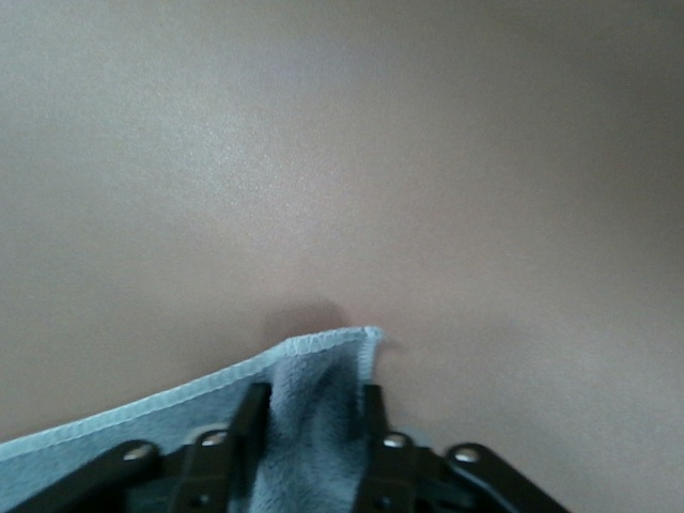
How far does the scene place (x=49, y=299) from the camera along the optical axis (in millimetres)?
160

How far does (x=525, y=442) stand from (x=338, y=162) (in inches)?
5.25

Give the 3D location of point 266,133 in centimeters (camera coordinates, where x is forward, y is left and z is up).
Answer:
(16.4, 3.1, 5.0)

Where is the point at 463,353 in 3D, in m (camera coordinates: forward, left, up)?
(0.163, -0.047, -0.038)

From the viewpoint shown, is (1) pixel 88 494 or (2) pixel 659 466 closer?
(1) pixel 88 494

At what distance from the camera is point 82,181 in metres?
0.161

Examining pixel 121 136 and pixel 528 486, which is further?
pixel 121 136

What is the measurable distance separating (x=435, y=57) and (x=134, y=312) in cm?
15.7

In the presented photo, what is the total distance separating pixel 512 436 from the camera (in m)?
0.163

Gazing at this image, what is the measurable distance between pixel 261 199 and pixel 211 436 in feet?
0.285

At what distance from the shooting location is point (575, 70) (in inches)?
6.59

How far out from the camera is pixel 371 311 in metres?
0.163

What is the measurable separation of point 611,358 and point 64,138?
235 millimetres

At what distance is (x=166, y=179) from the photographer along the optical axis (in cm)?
16.2

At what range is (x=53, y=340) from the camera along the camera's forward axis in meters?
0.159

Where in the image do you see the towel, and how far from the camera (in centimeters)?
[322, 362], 15.1 centimeters

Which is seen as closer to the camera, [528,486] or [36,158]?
[528,486]

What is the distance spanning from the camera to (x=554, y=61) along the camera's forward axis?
0.548 ft
